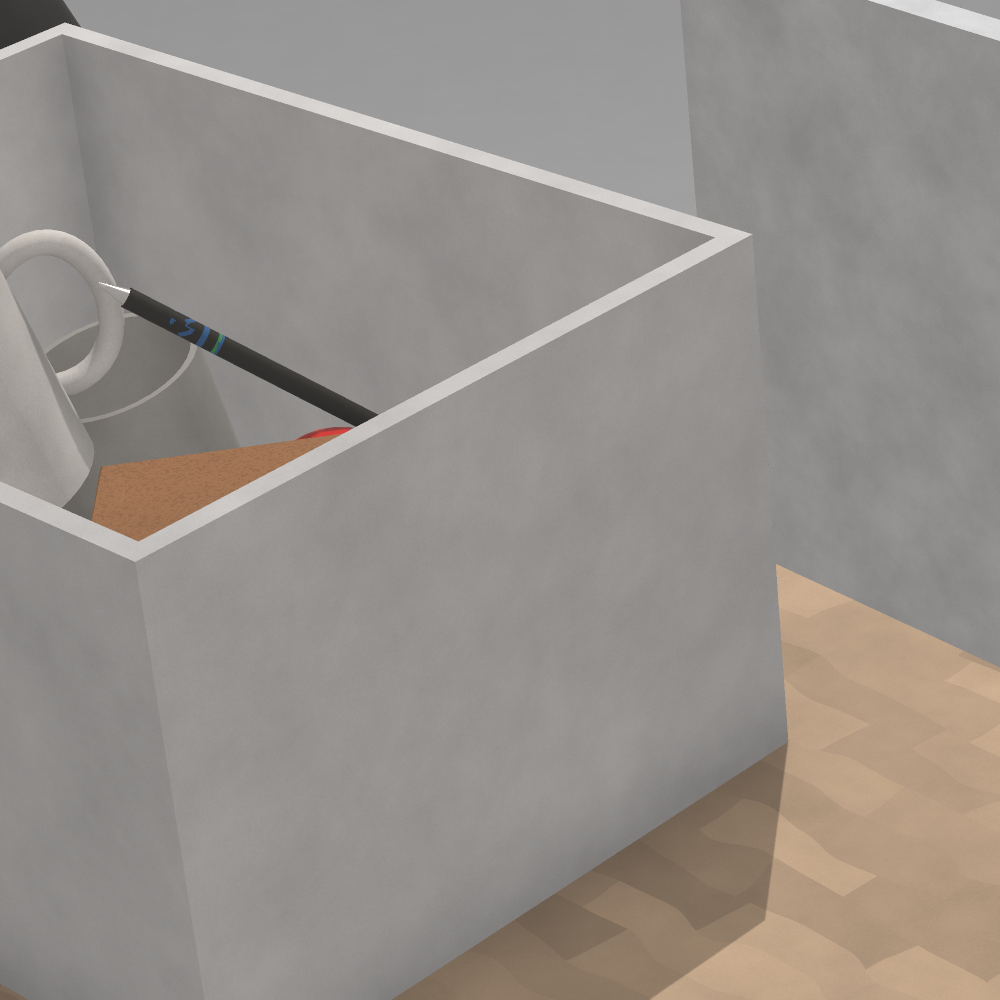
* **more remote of point column 725, row 416 and point column 433, row 30:** point column 433, row 30
* **camera range to point column 602, row 356:** 1.41 m
* **the mug near column 31, row 386 observed depth:** 1.48 m
* **the pen near column 239, row 355 camera range:** 1.50 m
* **point column 464, row 667 camera depth:** 1.40 m
